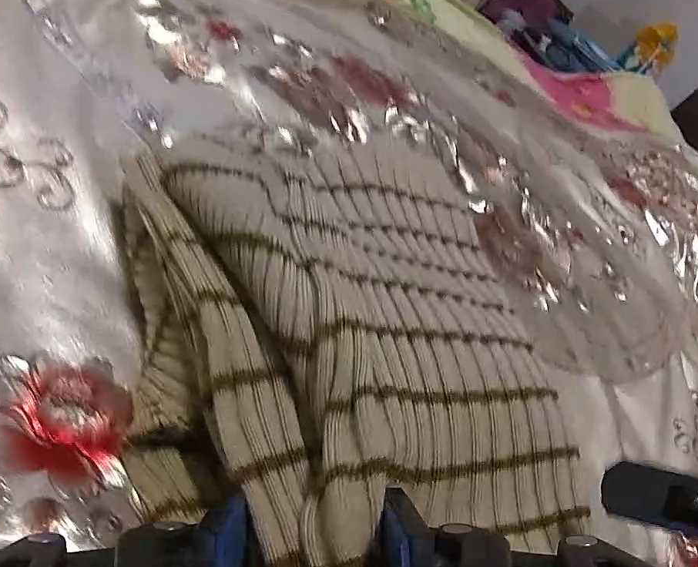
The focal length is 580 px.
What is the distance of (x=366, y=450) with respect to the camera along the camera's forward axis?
155mm

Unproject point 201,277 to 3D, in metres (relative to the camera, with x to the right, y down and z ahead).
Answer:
(-0.047, -0.002, 0.180)

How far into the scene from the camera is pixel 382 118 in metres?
0.461

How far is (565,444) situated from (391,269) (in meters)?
0.101

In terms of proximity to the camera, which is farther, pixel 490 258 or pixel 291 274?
pixel 490 258

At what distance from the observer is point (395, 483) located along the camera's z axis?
159 millimetres

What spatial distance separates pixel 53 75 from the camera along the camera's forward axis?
10.18 inches

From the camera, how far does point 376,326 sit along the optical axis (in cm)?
19.9

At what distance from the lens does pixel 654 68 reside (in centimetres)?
166.6

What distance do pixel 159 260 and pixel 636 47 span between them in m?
2.042

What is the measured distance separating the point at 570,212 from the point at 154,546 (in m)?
0.633

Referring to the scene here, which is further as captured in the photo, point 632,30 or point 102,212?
point 632,30

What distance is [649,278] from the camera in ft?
2.234

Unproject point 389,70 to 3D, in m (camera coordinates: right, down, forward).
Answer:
(0.044, -0.224, 0.573)

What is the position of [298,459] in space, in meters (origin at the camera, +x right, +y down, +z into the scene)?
(-0.014, 0.048, 0.152)

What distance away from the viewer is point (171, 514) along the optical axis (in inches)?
6.15

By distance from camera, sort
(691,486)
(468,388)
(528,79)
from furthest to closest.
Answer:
(528,79) → (468,388) → (691,486)

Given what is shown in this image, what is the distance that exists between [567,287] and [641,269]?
0.922ft

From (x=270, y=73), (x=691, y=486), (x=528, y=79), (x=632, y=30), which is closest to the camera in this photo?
(x=691, y=486)

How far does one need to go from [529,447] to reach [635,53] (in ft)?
6.494

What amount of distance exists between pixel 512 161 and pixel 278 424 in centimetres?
51.9

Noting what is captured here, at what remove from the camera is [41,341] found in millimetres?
172

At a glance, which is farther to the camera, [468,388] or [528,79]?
[528,79]
